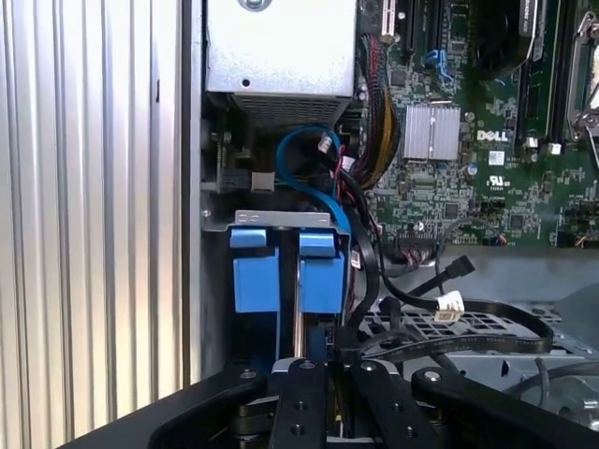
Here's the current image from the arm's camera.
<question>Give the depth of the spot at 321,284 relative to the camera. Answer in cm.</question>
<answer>17.5</answer>
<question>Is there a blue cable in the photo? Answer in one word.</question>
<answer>Yes</answer>
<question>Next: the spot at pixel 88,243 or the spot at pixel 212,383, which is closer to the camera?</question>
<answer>spot at pixel 212,383</answer>
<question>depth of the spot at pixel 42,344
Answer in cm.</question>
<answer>33.1</answer>
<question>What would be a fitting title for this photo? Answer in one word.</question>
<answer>Electronics</answer>
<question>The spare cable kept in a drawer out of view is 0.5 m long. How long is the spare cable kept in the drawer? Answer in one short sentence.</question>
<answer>The spare cable is 0.5 m long.</answer>
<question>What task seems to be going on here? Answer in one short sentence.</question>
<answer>A robot gripper seems to be working on the parts inside an open computer.</answer>
